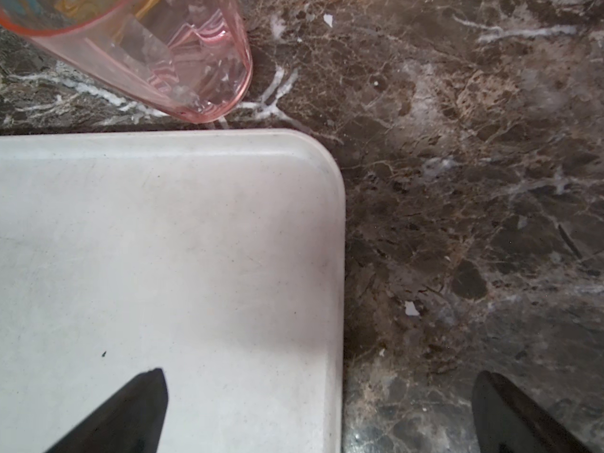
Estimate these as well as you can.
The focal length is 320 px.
How much should the end effector move right or left, up or down, and forward or back to get to the short pink tumbler at x=141, y=12?
a) right 5.8 centimetres; up 9.4 centimetres; forward 5.5 centimetres
b) left 5.8 centimetres; up 9.4 centimetres; forward 5.5 centimetres
c) right 5.8 centimetres; down 9.4 centimetres; forward 5.5 centimetres
d) left 5.8 centimetres; down 9.4 centimetres; forward 5.5 centimetres
b)

